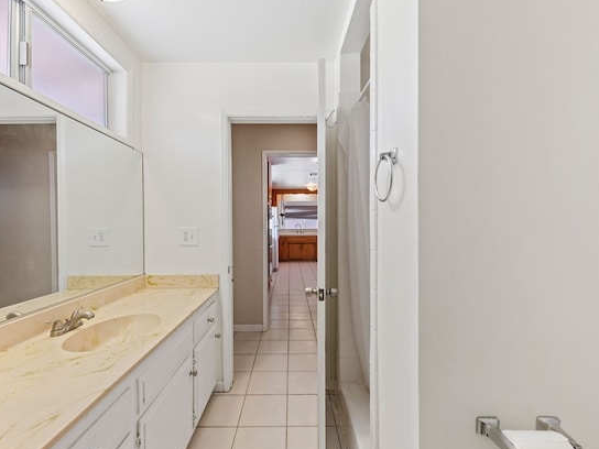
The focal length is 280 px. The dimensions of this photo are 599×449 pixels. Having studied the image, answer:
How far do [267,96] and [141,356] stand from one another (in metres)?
1.84

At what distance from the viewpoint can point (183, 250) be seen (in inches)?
81.7

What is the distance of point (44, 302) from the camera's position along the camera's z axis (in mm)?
1284

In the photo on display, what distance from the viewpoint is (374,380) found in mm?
1019

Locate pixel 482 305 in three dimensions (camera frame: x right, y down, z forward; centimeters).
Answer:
(43, 19, 68)

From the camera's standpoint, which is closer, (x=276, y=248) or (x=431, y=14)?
(x=431, y=14)

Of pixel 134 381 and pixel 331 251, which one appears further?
pixel 331 251

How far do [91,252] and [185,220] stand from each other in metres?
0.63

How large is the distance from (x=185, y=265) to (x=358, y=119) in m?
1.58

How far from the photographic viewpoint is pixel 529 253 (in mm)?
679

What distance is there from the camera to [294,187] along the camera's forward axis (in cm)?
897

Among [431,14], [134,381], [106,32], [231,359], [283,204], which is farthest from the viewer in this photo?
[283,204]

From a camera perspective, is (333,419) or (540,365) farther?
(333,419)

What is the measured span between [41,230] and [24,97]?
1.97ft

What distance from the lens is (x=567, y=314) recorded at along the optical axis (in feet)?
2.26

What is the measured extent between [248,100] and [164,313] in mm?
1571

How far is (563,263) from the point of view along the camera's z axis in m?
0.68

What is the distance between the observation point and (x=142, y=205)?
205cm

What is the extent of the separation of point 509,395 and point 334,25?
1938mm

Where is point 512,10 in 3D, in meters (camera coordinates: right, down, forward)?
(0.49, -0.50, 0.66)

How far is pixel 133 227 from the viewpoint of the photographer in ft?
6.43

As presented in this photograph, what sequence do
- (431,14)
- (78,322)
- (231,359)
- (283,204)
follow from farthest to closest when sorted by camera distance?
(283,204) → (231,359) → (78,322) → (431,14)

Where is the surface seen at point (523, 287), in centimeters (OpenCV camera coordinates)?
(53, 15, 68)
